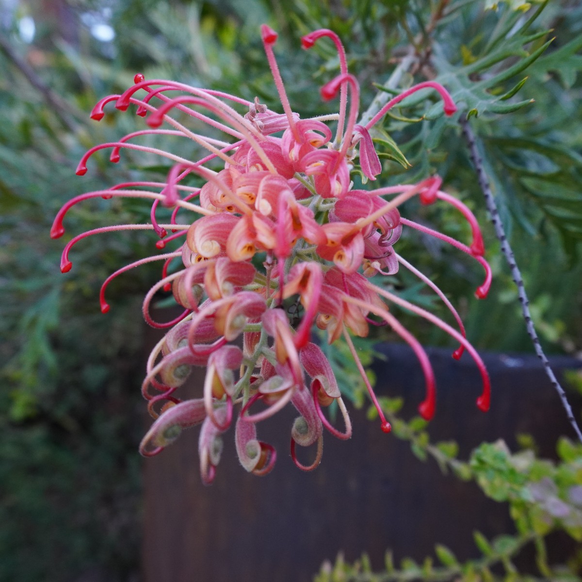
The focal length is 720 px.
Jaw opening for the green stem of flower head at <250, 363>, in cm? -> 0.3 centimeters.
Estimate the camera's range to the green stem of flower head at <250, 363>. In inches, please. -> 6.2 inches.
